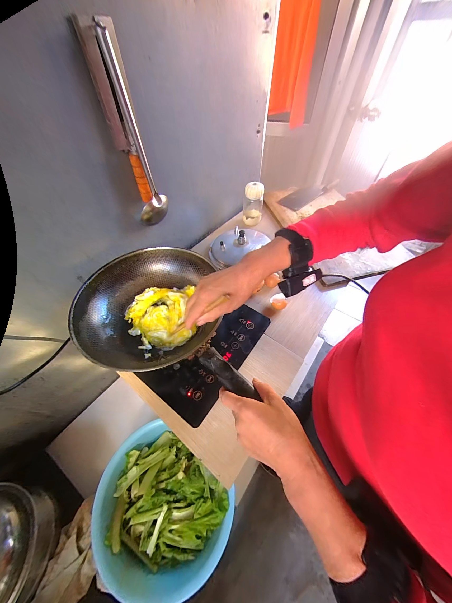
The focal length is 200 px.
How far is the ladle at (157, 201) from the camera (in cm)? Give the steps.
Edge pixels: (99, 18), (151, 225)
Actual size ≈ 43.9 cm
Size in the image = √((151 - 99)² + (225 - 18)²) = 213 px
Depth = focal length · actual size / size in the image = 200 · 43.9 / 213 = 41.2 cm
